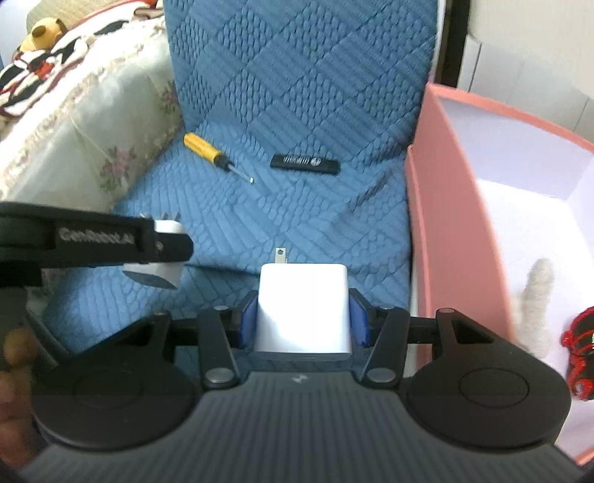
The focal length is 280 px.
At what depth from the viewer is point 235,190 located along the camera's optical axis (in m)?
0.31

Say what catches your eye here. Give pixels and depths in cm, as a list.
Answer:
- blue backrest [297, 67]: 28.5 cm
- pink box [446, 238]: 17.6 cm

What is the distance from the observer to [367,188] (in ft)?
0.95

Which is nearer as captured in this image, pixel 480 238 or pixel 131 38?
pixel 480 238

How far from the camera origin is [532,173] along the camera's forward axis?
0.26 meters

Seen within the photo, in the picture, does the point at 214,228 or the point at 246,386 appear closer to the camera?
the point at 246,386

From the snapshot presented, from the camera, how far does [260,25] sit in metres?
0.26

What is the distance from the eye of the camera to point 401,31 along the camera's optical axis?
0.22 m

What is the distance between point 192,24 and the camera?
0.872ft

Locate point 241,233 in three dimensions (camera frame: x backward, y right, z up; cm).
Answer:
(-26.8, -6.0, -0.2)

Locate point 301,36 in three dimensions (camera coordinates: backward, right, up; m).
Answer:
(-0.256, 0.000, 0.222)

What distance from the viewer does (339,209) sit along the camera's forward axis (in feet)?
0.90

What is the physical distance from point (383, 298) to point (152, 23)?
610mm

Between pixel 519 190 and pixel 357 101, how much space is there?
246mm

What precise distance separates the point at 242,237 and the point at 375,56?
243 mm

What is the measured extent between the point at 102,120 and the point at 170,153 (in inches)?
5.03

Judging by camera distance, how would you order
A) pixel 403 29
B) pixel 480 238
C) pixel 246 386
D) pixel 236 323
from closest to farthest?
pixel 246 386 → pixel 236 323 → pixel 480 238 → pixel 403 29

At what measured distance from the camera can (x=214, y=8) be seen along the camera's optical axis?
24.6cm
